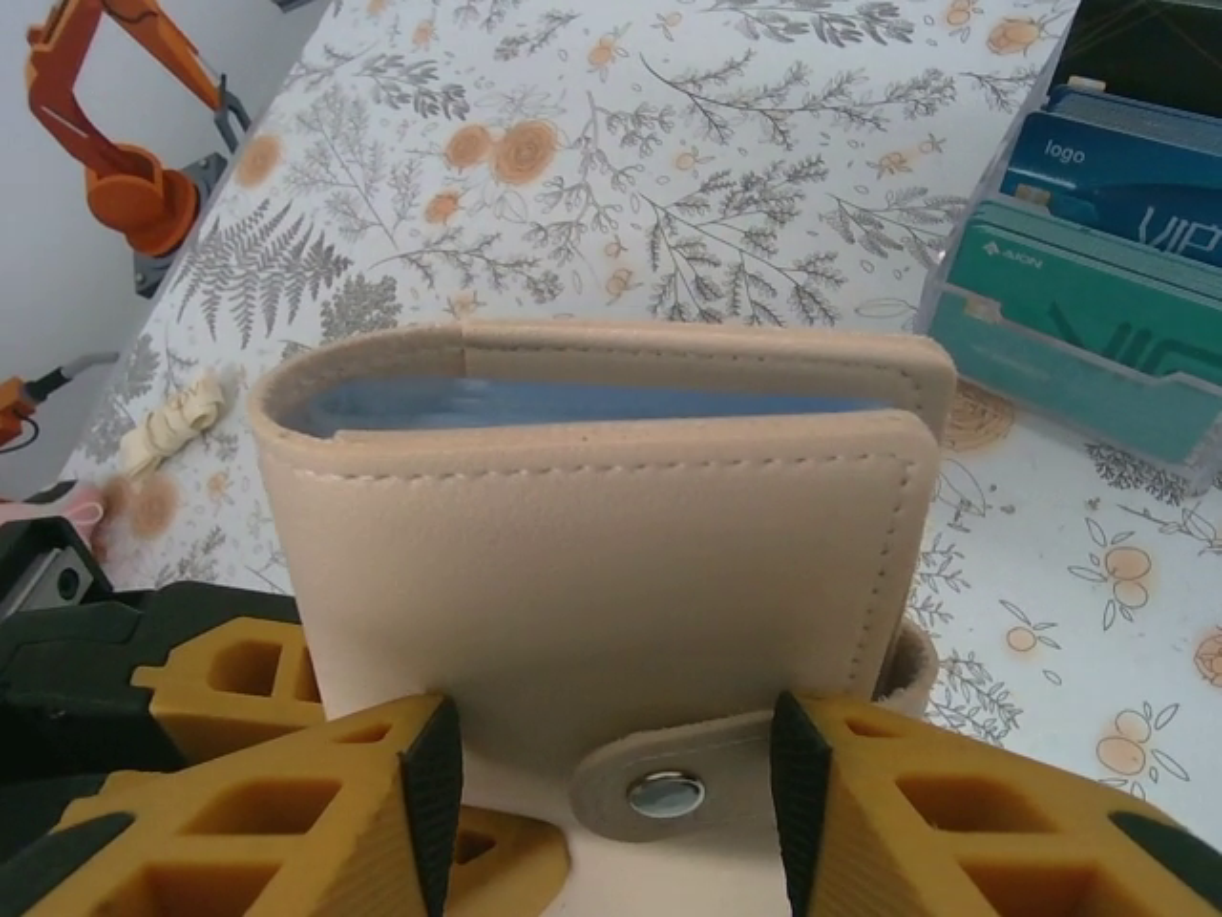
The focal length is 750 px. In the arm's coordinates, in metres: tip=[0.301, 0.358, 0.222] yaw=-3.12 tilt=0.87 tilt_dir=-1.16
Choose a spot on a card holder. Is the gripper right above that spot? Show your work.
Card holder: at (592, 535)
Spot straight below the gripper: (617, 731)
Error right in the image ≈ 0.008 m (as if seen from straight overhead; perspective puts the point's pixel left of the landing spot)
Error up in the image ≈ 0.019 m
Image right, in the arm's axes = (cos(yaw), sin(yaw)) = (cos(-3.12), sin(-3.12)) = (-1.000, -0.022)
Image up, in the arm's axes = (-sin(yaw), cos(yaw)) = (0.022, -1.000)
Move = error right * image right + error up * image up = 0.008 * (-1.000, -0.022) + 0.019 * (0.022, -1.000) = (-0.008, -0.019) m
New position = tip + move = (0.301, 0.358) + (-0.008, -0.019) = (0.293, 0.339) m
Distance to move = sqrt((-0.008)^2 + (-0.019)^2) = 0.021 m
Lined up (within 0.02 m)? 0.021 >= 0.02, so no
